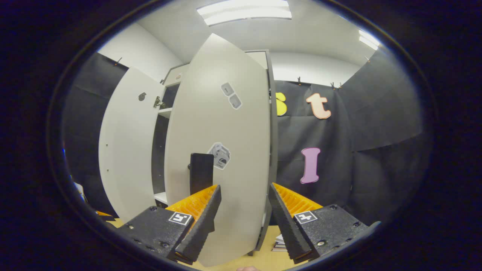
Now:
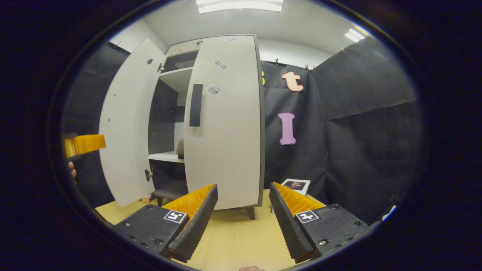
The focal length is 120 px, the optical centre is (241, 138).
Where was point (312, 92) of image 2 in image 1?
[340, 117]
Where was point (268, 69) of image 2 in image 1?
[290, 92]
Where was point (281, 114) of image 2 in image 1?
[305, 150]
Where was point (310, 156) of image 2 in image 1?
[332, 193]
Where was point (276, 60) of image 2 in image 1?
[298, 79]
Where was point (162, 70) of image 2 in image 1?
[160, 105]
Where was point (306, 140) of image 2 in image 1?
[330, 176]
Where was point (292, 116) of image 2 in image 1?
[317, 150]
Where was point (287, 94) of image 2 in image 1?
[313, 123]
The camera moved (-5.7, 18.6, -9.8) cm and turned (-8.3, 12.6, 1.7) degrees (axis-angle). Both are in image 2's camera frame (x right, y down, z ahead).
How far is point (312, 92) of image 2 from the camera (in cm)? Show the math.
Same point in image 1: (340, 117)
Lens distortion: too large to triangulate
Estimated depth ≈ 97.5 cm
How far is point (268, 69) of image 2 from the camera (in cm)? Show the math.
Same point in image 1: (290, 92)
Lens distortion: too large to triangulate
Estimated depth ≈ 102.3 cm
